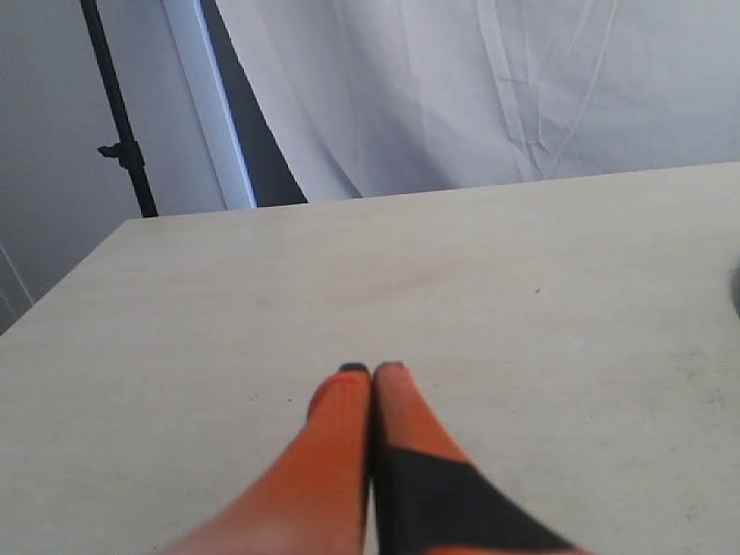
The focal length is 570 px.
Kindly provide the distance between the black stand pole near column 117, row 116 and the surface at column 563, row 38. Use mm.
about 580 mm
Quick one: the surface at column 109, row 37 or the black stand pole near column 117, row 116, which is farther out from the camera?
the surface at column 109, row 37
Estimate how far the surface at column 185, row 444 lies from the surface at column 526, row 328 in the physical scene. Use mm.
about 247 mm
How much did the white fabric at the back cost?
I can't tell the fabric's price from a photo.
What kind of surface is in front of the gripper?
It's a flat, pale beige tabletop with a few small marks on it.
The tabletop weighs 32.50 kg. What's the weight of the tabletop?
The tabletop weighs 32.50 kg.
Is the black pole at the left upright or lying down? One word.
Upright
